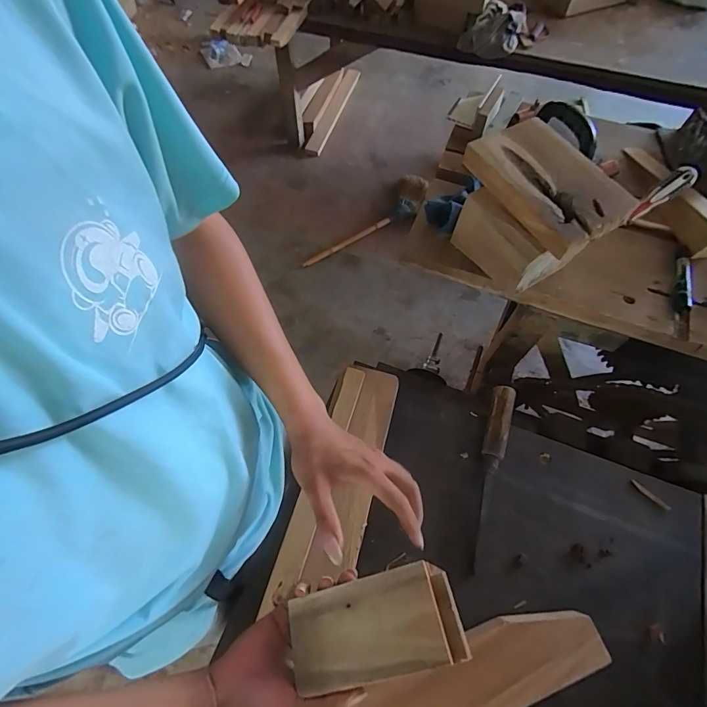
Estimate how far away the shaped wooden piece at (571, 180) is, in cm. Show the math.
Edges: (495, 132), (600, 237)
Real size: about 20.8 cm
Apparent size = sqrt((600 - 495)^2 + (237 - 132)^2) = 148 px
Focal length: about 390 px
Depth = focal length * real size / apparent size = 390 * 20.8 / 148 = 54.8 cm
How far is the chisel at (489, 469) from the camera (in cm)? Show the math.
Edges: (507, 385), (471, 572)
Real size: about 26.5 cm
Apparent size = sqrt((507 - 471)^2 + (572 - 385)^2) = 190 px
Depth = focal length * real size / apparent size = 390 * 26.5 / 190 = 54.4 cm
